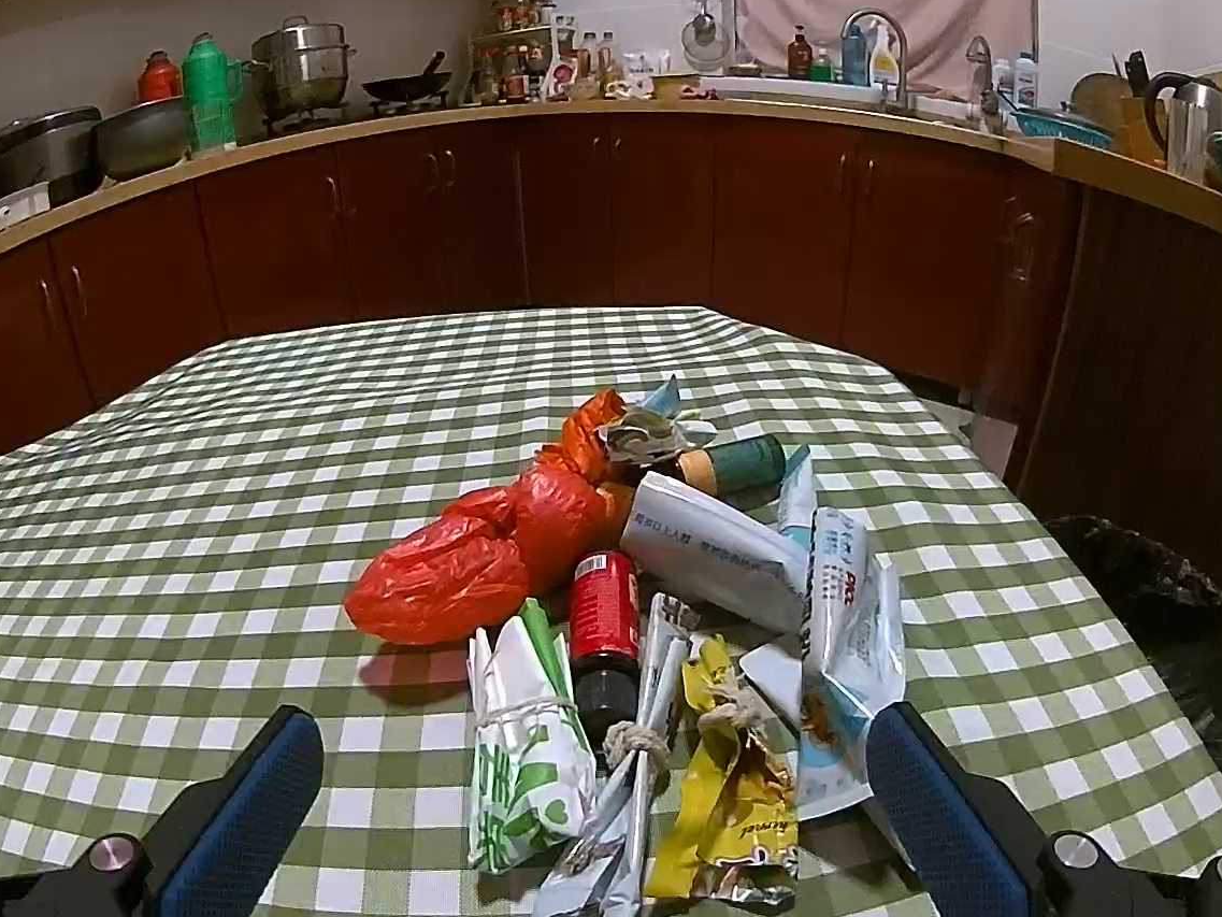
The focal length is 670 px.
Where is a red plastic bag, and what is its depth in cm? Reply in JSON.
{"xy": [497, 548], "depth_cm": 22.5}
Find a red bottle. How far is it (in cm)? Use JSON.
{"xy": [162, 77], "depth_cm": 108.9}
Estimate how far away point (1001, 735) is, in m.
0.182
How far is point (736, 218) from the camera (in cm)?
166.6
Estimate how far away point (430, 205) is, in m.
1.618
